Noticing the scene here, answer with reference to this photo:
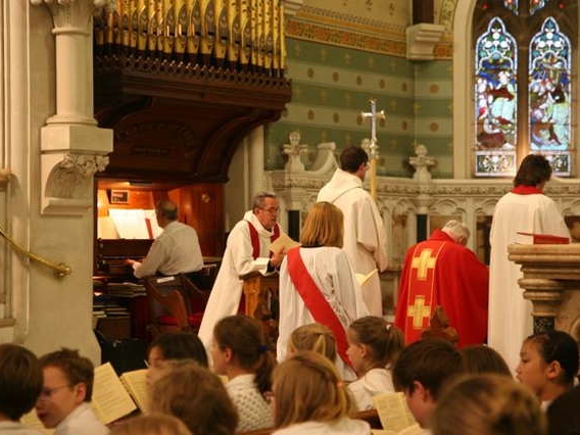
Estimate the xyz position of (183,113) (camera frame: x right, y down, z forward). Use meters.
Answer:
(-1.05, -1.02, 17.30)

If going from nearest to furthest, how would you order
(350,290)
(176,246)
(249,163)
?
1. (350,290)
2. (176,246)
3. (249,163)

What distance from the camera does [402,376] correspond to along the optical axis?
6233mm

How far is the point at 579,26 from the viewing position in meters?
22.2

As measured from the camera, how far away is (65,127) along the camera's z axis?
13.3m

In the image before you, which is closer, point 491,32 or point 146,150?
point 146,150

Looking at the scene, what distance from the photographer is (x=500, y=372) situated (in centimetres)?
652

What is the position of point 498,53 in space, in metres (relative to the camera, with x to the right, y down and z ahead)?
(2.65, -2.08, 22.29)

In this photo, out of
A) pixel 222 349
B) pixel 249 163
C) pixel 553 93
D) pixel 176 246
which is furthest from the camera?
pixel 553 93

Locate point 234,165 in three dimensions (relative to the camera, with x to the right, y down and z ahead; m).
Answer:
(-0.59, -0.55, 18.69)

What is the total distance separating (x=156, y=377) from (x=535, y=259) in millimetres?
4440

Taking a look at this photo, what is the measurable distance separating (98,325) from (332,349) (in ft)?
25.4

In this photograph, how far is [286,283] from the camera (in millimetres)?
10853

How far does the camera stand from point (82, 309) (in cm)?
1376

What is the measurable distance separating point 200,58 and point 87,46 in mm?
2632

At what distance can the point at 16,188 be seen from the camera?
526 inches

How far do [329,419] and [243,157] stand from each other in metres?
13.3

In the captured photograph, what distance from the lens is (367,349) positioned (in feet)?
27.5

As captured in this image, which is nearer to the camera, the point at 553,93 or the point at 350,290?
the point at 350,290

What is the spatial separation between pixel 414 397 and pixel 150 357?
1.33 m

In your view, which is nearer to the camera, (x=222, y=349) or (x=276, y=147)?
(x=222, y=349)

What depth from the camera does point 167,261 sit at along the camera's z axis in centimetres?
1563

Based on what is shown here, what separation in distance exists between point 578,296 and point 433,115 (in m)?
11.5
